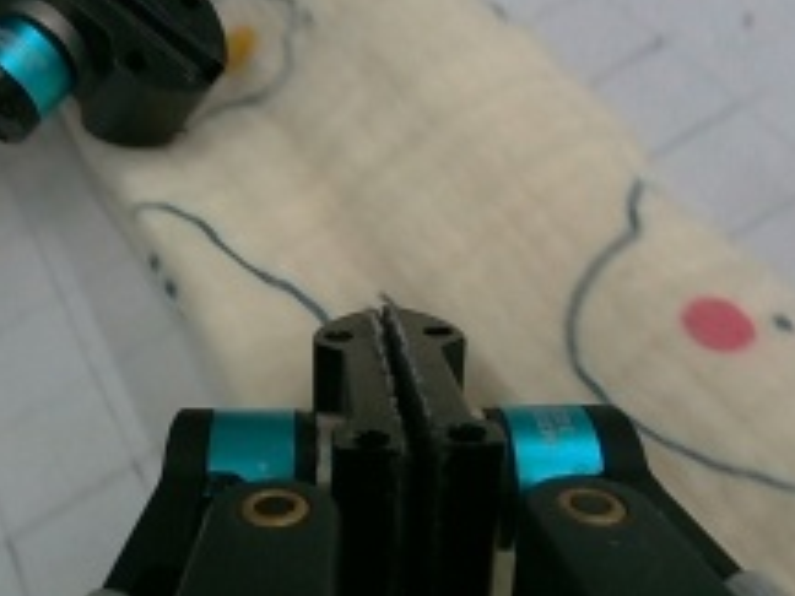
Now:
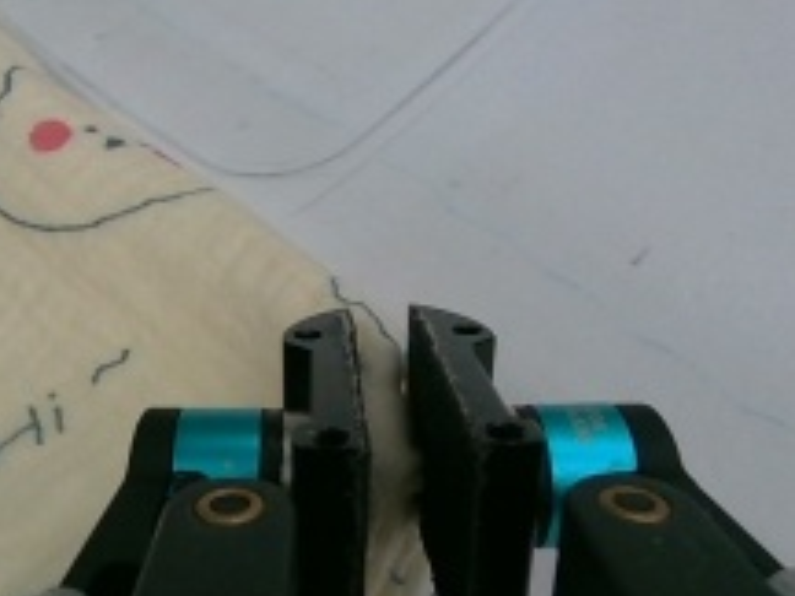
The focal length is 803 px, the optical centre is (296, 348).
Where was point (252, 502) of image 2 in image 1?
on the gripper
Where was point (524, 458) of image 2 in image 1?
on the gripper
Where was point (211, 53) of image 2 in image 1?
out of view
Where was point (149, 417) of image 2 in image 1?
on the gripper
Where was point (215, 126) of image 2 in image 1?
out of view
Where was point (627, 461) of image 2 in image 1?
on the gripper
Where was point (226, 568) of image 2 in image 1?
on the gripper
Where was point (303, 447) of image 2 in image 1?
on the gripper
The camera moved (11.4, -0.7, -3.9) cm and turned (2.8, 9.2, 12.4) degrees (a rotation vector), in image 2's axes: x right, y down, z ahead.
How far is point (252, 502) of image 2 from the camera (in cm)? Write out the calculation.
Match in image 1: it moves with the camera, so can't triangulate
Depth: about 6.9 cm
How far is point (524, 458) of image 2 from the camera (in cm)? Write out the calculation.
Match in image 1: it moves with the camera, so can't triangulate
Depth: about 7.4 cm
